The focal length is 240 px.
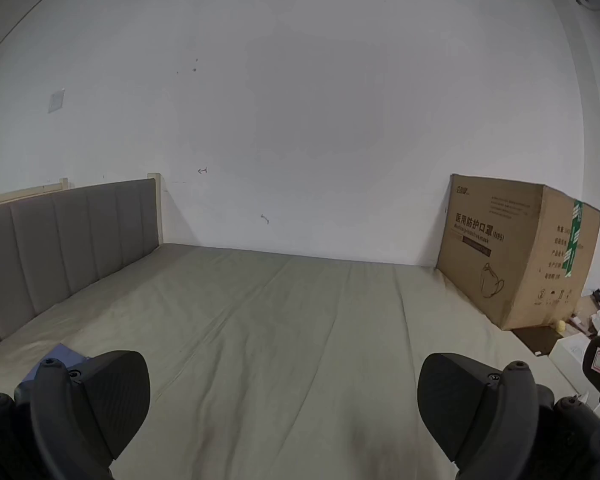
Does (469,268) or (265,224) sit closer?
(469,268)

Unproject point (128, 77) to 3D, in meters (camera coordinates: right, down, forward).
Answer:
(-0.985, -0.961, 0.958)

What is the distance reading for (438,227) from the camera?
44.40 inches

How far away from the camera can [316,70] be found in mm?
955

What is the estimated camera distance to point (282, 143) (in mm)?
1061

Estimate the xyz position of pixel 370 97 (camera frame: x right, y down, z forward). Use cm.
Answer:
(33.9, -66.2, 97.8)

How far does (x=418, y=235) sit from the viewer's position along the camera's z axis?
3.757 ft

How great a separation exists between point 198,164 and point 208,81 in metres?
0.437

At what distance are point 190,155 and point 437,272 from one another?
137.9 cm

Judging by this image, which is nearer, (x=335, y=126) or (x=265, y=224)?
(x=335, y=126)

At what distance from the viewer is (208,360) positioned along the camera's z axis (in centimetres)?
46.0

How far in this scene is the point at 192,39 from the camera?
2.979 ft

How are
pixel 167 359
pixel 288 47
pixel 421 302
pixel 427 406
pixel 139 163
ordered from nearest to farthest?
pixel 427 406, pixel 167 359, pixel 421 302, pixel 288 47, pixel 139 163

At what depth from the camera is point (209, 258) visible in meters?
1.039

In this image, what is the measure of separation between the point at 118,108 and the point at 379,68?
56.99 inches

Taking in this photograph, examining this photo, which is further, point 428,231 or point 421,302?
point 428,231

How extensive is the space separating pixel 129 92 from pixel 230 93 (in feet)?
2.150

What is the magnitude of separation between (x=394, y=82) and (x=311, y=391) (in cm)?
125.0

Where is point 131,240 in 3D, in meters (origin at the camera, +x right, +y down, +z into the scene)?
(-0.753, 0.005, 0.914)

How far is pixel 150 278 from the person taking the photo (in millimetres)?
787

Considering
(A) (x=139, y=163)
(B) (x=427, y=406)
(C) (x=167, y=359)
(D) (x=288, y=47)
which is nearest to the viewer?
(B) (x=427, y=406)

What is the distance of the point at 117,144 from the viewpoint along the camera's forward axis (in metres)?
1.071

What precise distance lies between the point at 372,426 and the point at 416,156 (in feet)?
3.609
